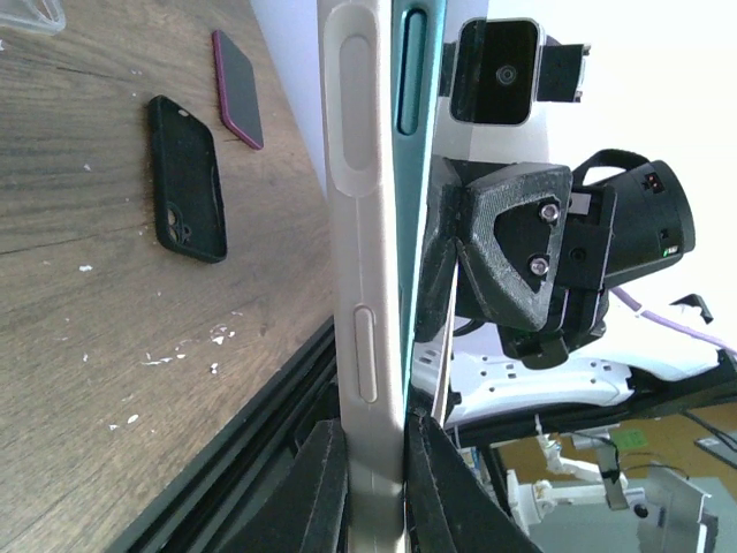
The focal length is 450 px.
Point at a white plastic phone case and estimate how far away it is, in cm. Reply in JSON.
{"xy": [354, 29], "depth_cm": 6.6}
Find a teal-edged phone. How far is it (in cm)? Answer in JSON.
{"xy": [418, 20], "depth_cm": 7.7}
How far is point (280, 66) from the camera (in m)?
0.750
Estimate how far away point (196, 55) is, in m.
0.501
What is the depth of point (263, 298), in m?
0.485
